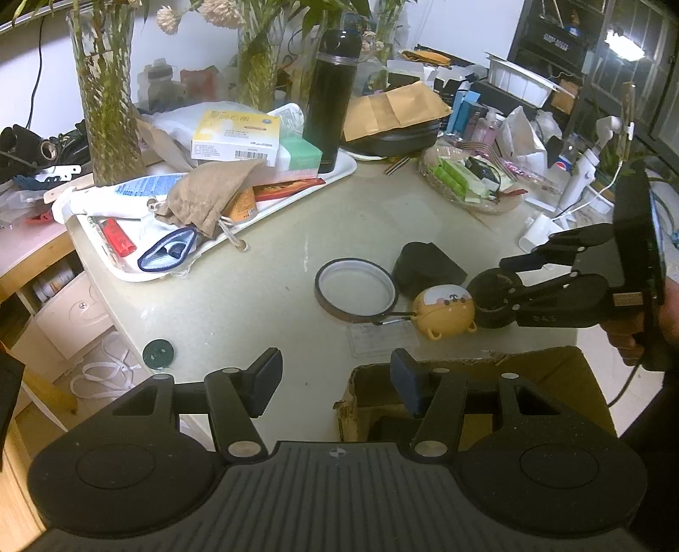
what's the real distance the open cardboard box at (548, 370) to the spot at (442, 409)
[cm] about 25.8 cm
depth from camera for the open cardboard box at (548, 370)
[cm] about 25.5 cm
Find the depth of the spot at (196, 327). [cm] about 27.8 cm
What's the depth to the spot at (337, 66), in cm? about 37.6 cm
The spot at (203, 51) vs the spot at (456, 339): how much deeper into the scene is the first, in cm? about 34.5 cm
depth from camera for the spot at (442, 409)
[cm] about 7.9 cm
